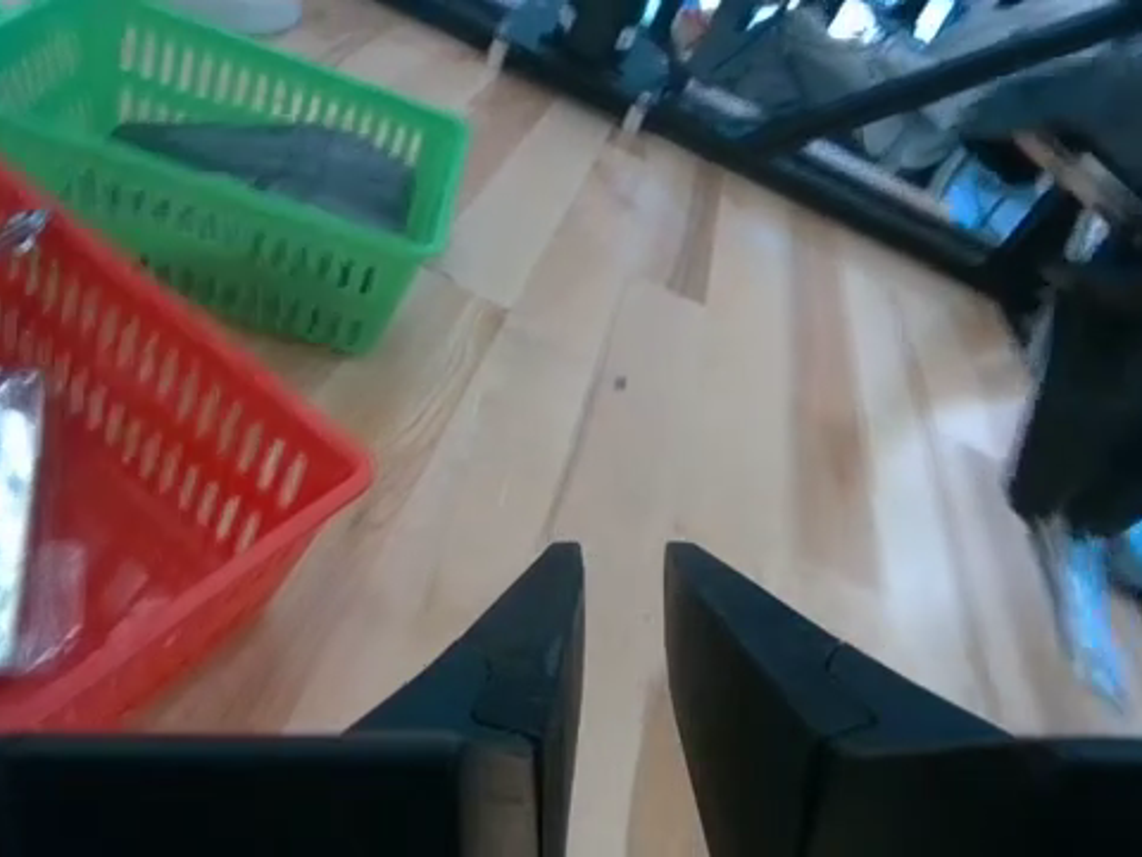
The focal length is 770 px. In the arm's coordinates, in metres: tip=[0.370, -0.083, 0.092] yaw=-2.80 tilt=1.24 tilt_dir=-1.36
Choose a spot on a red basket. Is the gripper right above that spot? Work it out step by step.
Red basket: pixel (208, 472)
Spot straight below the gripper: (445, 849)
Offset right in the picture ≈ -0.076 m
Offset up in the picture ≈ 0.069 m
Picture right, in the arm's axes = (cos(yaw), sin(yaw)) = (cos(-2.80), sin(-2.80)) = (-0.942, -0.335)
Picture up, in the arm's axes = (-sin(yaw), cos(yaw)) = (0.335, -0.942)
Move = offset right × picture right + offset up × picture up = -0.076 × (-0.942, -0.335) + 0.069 × (0.335, -0.942) = (0.095, -0.040) m
Goal = tip + move = (0.370, -0.083) + (0.095, -0.040) = (0.465, -0.123) m
Distance to move = √(0.095² + (-0.040)²) = 0.103 m
Lined up (within 0.02 m)? 0.103 ≥ 0.02, so no
